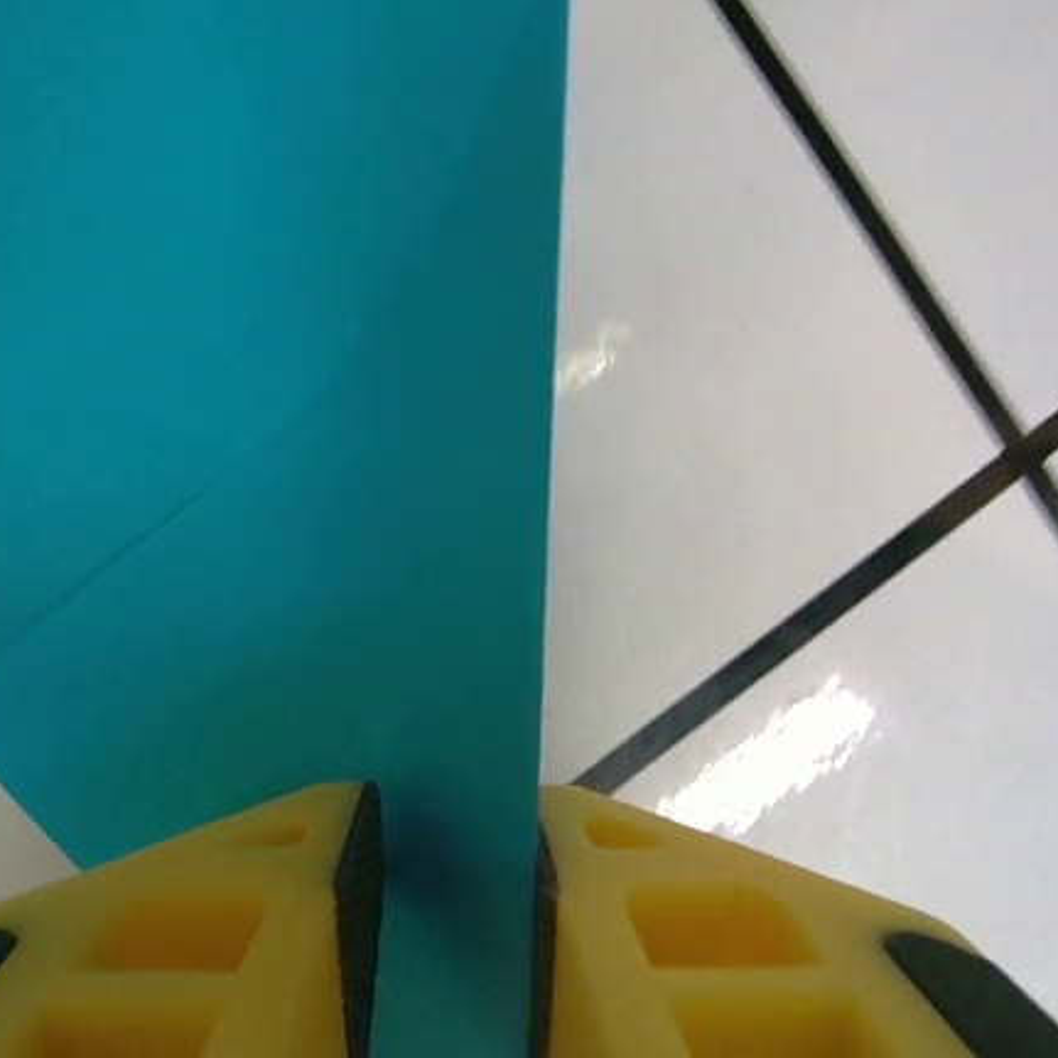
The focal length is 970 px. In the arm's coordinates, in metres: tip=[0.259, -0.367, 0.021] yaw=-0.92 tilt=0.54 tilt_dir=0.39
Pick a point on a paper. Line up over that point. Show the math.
Paper: pixel (148, 249)
Spot straight below the gripper: (441, 812)
Gap right in the image ≈ -0.031 m
Gap up in the image ≈ 0.059 m
Image right, in the arm's axes = (cos(yaw), sin(yaw)) = (cos(-0.92), sin(-0.92)) = (0.606, -0.796)
Image up, in the arm's axes = (-sin(yaw), cos(yaw)) = (0.796, 0.606)
Move = gap right × image right + gap up × image up = -0.031 × (0.606, -0.796) + 0.059 × (0.796, 0.606) = (0.028, 0.060) m
Target = tip + move = (0.259, -0.367) + (0.028, 0.060) = (0.287, -0.307) m
Distance to move = √(0.028² + 0.060²) = 0.066 m
Lined up already (within 0.02 m)? 0.066 ≥ 0.02, so no
